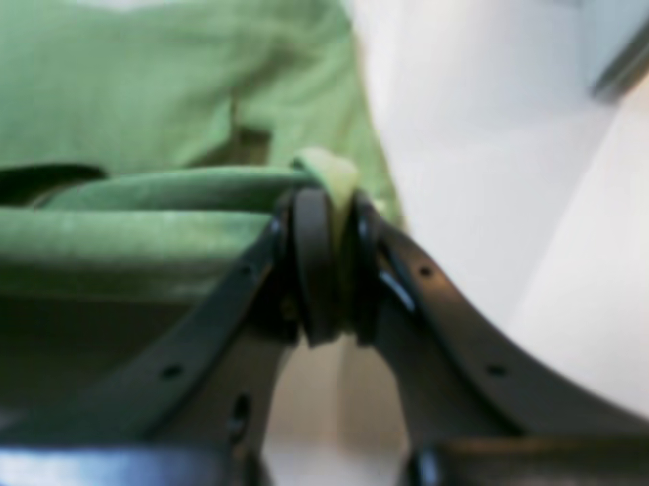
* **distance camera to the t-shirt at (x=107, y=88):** 0.243 m
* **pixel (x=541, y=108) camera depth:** 0.275 m
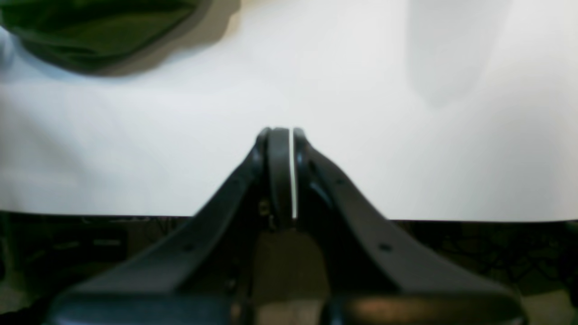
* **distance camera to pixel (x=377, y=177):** 0.209 m
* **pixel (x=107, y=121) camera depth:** 0.192 m
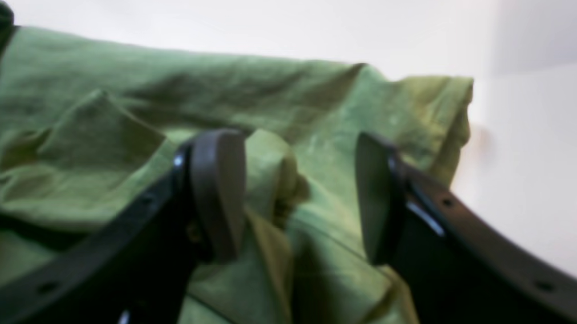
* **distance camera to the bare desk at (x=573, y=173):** 0.180 m
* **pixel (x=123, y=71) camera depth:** 0.173 m
